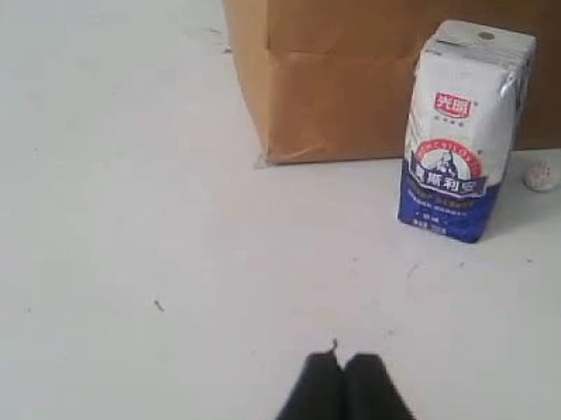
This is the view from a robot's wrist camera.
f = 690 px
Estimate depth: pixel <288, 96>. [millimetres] About 379 mm
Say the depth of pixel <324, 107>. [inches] About 15.1 in
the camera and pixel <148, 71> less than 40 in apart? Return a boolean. True
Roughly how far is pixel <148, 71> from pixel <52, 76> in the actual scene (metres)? About 0.064 m
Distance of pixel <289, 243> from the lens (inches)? About 14.3 in
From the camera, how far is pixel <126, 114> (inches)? About 18.1 in
